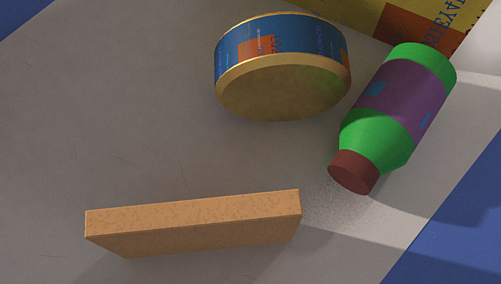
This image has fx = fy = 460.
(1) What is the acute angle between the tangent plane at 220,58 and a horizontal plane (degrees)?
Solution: About 64°.
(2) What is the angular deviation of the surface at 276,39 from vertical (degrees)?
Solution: About 81°.
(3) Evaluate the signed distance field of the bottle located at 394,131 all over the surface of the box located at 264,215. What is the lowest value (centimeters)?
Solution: About 3.7 cm.
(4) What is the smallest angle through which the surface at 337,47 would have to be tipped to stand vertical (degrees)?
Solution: About 43°.
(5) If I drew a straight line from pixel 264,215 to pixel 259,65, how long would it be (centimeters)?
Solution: About 8.3 cm.
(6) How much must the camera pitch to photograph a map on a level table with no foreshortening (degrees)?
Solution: About 22°.
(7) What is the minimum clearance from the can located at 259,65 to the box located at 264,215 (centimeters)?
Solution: About 6.9 cm.
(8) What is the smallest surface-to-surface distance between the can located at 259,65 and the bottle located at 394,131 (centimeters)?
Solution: About 0.8 cm.
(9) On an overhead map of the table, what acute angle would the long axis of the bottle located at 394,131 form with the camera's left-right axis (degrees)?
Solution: About 54°.
